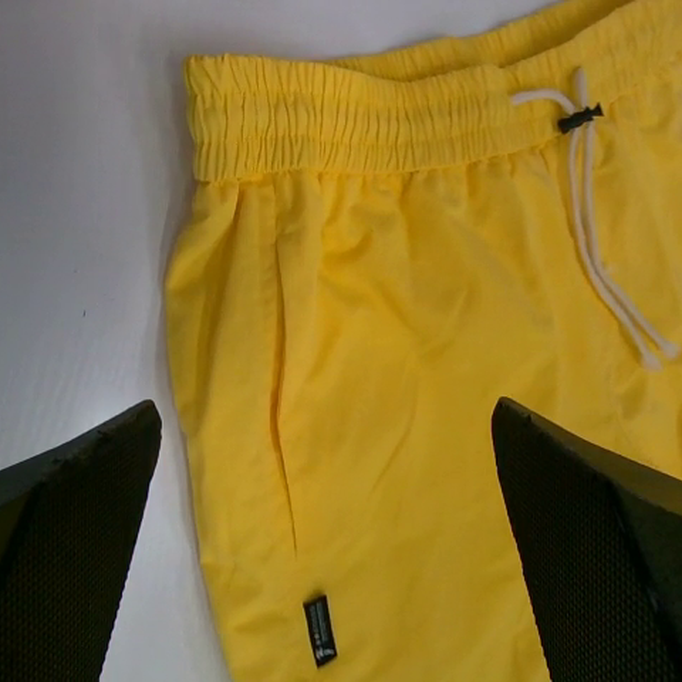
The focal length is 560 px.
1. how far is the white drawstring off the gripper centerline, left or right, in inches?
Right by 6.8 inches.
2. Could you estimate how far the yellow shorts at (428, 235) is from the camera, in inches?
11.4 inches.
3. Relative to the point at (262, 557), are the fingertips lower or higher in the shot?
Higher.
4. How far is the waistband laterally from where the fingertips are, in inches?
Right by 2.1 inches.
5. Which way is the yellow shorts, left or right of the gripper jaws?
Right.
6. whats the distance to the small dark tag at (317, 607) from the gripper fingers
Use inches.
6.8 inches.
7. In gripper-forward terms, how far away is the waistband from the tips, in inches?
7.3 inches.
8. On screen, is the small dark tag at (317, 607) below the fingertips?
Yes.
